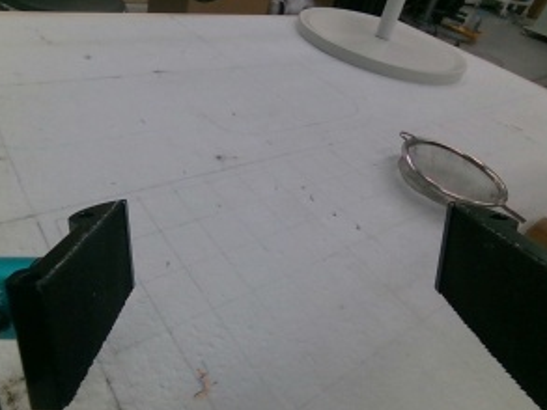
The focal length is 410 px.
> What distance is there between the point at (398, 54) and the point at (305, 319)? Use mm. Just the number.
392
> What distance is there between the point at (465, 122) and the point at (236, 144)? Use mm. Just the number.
245
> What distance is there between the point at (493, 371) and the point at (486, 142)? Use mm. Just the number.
246
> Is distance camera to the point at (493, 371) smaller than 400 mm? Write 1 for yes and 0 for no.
1
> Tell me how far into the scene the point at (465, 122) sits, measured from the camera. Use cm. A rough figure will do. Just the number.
39
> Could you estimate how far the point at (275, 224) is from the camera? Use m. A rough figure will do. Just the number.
0.21
